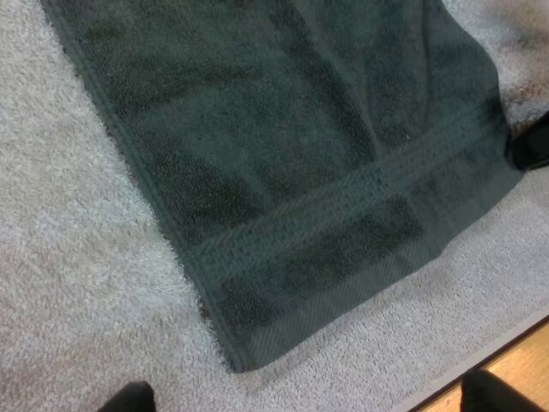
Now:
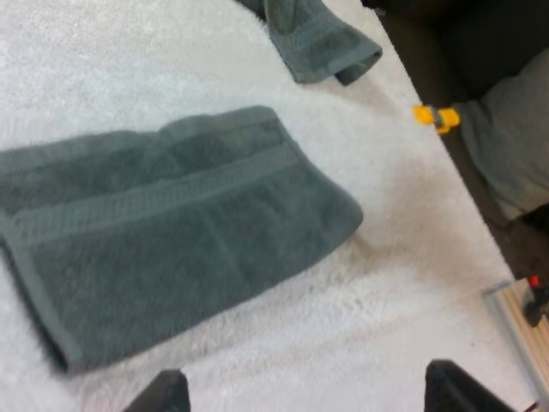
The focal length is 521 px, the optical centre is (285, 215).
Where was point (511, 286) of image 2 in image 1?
out of view
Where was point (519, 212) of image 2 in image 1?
out of view
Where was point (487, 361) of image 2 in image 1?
out of view
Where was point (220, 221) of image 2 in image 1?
[320, 15]
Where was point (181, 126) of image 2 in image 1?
out of view
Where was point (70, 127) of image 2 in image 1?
out of view
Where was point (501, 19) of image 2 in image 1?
out of view
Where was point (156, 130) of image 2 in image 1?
out of view
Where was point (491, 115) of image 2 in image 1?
out of view
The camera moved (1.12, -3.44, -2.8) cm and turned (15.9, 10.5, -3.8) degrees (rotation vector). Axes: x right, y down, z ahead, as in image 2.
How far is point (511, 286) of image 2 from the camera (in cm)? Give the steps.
Same point in image 1: out of view, so can't triangulate
Estimated depth ≈ 56.5 cm
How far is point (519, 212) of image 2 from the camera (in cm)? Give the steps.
Same point in image 1: out of view, so can't triangulate
Estimated depth ≈ 119.1 cm
